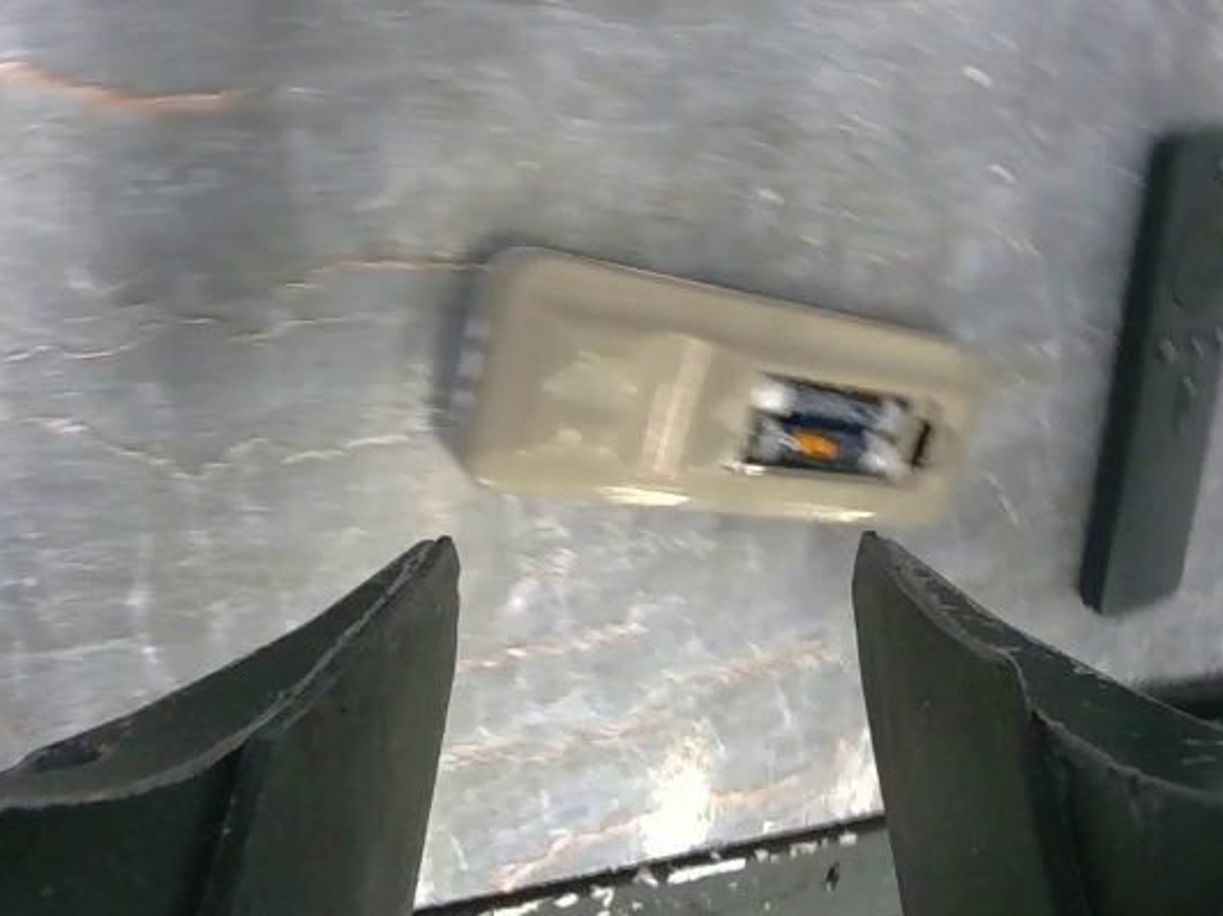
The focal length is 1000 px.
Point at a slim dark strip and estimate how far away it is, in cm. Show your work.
Location: (1173, 370)
Opposite edges: (1120, 615), (1211, 128)
Size in pixels = sqrt((1211 - 1120)**2 + (615 - 128)**2) = 495 px
True size ~ 15.1 cm
Distance from the camera = focal length * true size / size in pixels = 1000 * 15.1 / 495 = 30.5 cm
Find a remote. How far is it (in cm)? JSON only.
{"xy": [704, 381], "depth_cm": 20.8}
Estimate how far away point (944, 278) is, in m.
0.26
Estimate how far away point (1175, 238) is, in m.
0.28
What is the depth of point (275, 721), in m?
0.08
